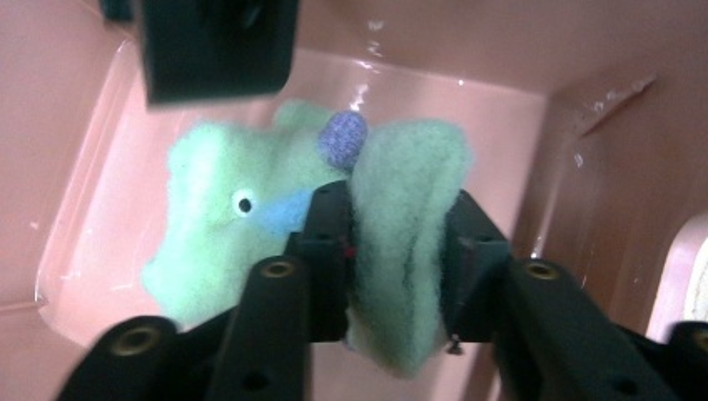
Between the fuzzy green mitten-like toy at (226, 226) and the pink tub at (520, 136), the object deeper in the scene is the pink tub.
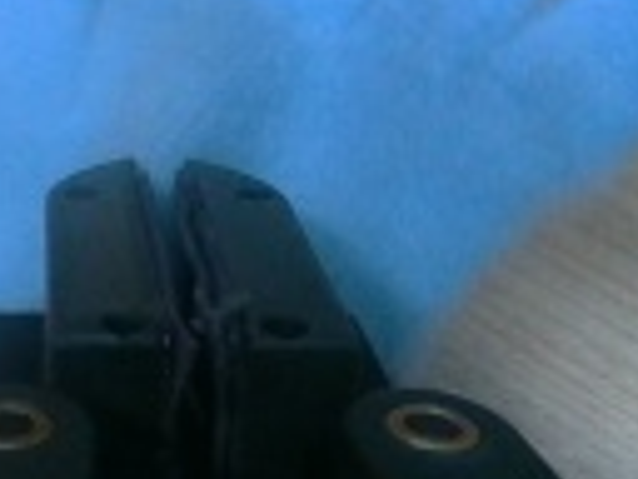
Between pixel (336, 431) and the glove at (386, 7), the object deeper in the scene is the glove at (386, 7).
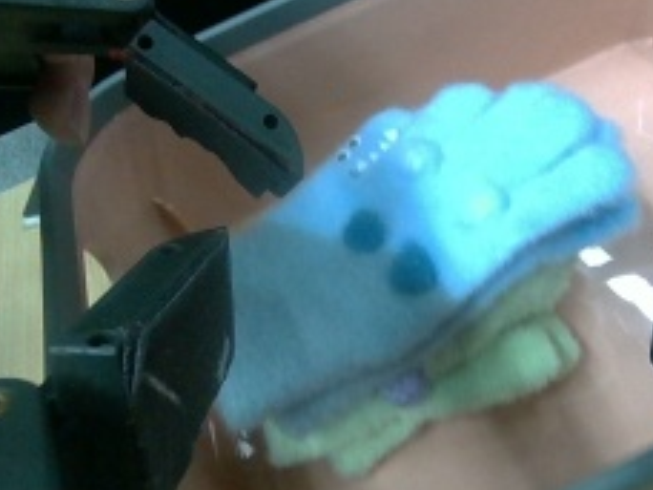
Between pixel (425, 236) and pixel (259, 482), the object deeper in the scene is pixel (259, 482).
